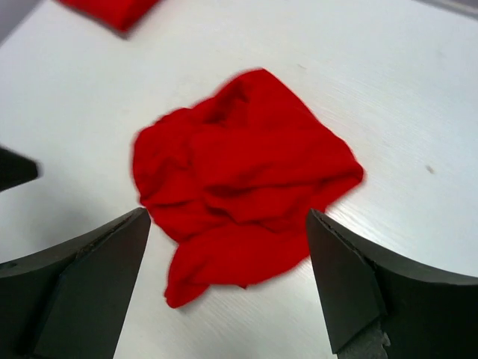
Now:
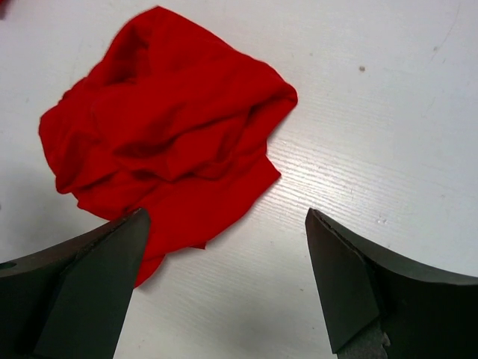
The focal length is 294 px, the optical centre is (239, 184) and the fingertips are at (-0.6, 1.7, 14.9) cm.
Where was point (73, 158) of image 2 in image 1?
[158, 177]
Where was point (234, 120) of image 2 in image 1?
[307, 188]
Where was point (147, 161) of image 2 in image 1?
[225, 201]
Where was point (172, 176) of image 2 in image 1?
[241, 220]
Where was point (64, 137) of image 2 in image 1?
[155, 155]
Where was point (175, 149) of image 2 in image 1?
[251, 198]
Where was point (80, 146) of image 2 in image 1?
[166, 169]
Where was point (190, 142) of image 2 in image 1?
[266, 196]
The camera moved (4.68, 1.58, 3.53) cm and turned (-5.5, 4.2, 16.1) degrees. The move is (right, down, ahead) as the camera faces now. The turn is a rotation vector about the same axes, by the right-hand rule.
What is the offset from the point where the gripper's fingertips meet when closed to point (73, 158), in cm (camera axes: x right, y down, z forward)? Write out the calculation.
Same point in image 1: (158, 177)
Lens distortion: small
Corrected for the turn = (158, 177) rotated by (5.5, -4.2, -16.1) degrees = (132, 175)
Disparity in x = 132 − 73 = 59 px
Pixels from centre = 132 − 239 = -107 px
Depth = (focal length × move right − pixels from centre × move ahead) ÷ disparity = (294 × 4.68 − (-107) × 3.53) ÷ 59 = (1375.92 − (-377.71)) ÷ 59 = 1753.63 ÷ 59 = 29.7 cm
Right of the camera ≈ -16.9 cm
Down from the camera ≈ -2.6 cm
From the fingertips = (right, down, depth) − fingertips = (-16.9, -2.6, 29.7) − (-0.6, 1.7, 14.9) = (-16.3, -4.3, 14.8) cm
Between the fingers? no
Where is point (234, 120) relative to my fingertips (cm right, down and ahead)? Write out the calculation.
Same point in image 1: (307, 188)
Lens distortion: small
Corrected for the turn = (307, 188) rotated by (5.5, -4.2, -16.1) degrees = (280, 144)
Disparity in x = 280 − 234 = 46 px
Pixels from centre = 280 − 239 = 41 px
Depth = (focal length × move right − pixels from centre × move ahead) ÷ disparity = (294 × 4.68 − 41 × 3.53) ÷ 46 = (1375.92 − 144.73) ÷ 46 = 1231.19 ÷ 46 = 26.8 cm
Right of the camera = (x − centre x) × depth ÷ focal length = (234 − 239) × 26.8 ÷ 294 = -0.5 cm
Down from the camera = (y − centre y) × depth ÷ focal length = (120 − 184) × 26.8 ÷ 294 = -5.8 cm
From the fingertips = (right, down, depth) − fingertips = (-0.5, -5.8, 26.8) − (-0.6, 1.7, 14.9) = (0.1, -7.5, 11.9) cm
Between the fingers? no
